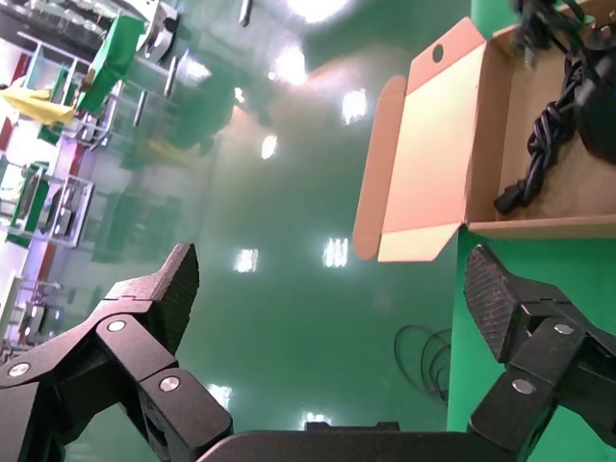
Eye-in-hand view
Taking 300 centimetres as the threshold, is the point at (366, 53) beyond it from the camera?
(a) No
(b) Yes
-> a
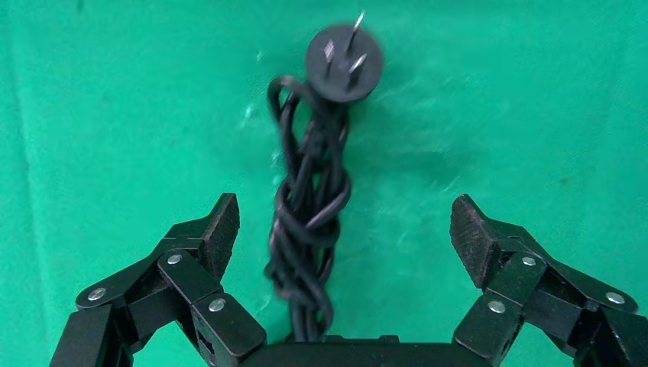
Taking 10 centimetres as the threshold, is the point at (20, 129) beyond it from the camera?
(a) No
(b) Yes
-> b
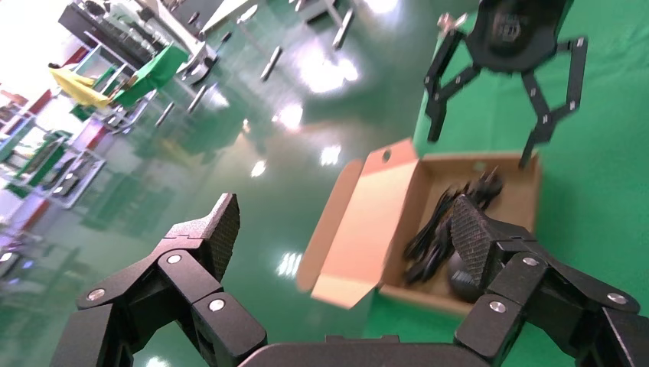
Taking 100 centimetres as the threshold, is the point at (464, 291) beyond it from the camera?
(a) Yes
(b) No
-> b
